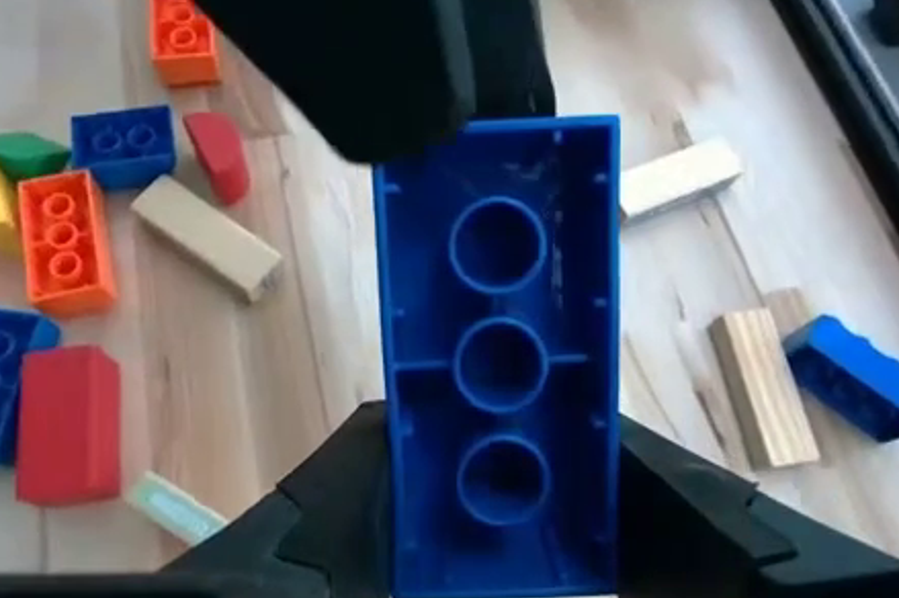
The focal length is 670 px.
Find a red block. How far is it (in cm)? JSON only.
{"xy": [66, 463], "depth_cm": 25.5}
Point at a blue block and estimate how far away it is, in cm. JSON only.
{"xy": [494, 205], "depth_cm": 8.5}
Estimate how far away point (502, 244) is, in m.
0.090
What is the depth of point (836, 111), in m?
0.394
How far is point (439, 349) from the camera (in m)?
0.091
